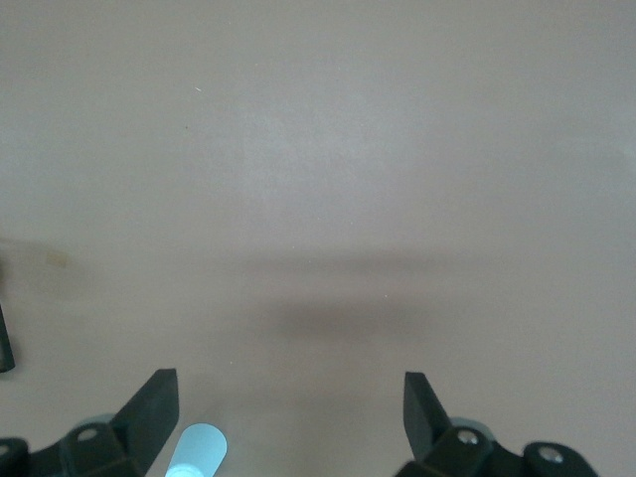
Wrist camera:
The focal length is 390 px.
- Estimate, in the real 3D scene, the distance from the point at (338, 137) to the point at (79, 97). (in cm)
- Best guess: 37.1 cm.
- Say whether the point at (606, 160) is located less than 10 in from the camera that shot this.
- no
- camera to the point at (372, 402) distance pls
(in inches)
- 23.3 in.
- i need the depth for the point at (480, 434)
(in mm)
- About 104 mm.
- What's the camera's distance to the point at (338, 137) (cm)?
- About 54.3 cm.
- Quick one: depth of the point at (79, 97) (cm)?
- The depth is 53.9 cm.
